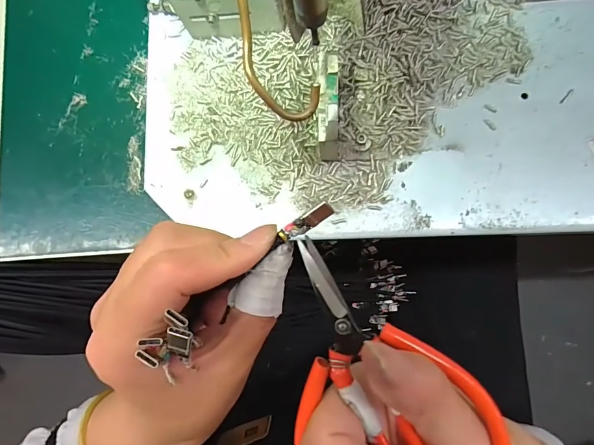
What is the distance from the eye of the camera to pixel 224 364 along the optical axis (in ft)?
0.484

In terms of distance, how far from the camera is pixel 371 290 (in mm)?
422

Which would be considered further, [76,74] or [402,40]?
[76,74]

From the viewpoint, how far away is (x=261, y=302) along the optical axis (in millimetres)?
143

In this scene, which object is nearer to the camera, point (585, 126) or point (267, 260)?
point (267, 260)

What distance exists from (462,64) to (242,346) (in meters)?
0.207

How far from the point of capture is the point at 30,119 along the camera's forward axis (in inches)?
10.55

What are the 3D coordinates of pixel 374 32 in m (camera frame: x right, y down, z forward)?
(0.049, -0.118, 0.228)

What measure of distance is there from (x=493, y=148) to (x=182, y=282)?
0.193 metres

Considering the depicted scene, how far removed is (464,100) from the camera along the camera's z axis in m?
0.222

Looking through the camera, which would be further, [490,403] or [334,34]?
[334,34]

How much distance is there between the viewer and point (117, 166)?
0.258m

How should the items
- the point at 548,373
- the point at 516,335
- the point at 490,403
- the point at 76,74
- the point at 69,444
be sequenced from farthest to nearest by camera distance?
the point at 548,373
the point at 516,335
the point at 76,74
the point at 69,444
the point at 490,403

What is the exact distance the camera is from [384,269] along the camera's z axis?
440 millimetres

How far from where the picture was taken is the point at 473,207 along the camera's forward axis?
214 millimetres

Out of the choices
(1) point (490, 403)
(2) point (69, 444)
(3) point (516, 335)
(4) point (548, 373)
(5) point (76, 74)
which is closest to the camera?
(1) point (490, 403)

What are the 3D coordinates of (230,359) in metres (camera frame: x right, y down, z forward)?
(-0.026, 0.055, 0.148)

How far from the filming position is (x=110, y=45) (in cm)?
26.9

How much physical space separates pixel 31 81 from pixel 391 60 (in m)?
0.256

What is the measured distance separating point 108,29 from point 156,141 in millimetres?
102

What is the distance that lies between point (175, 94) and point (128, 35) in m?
0.070

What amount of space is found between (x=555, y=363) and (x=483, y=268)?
1.907 ft

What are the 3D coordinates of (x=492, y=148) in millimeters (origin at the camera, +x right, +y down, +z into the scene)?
(117, -44, 217)
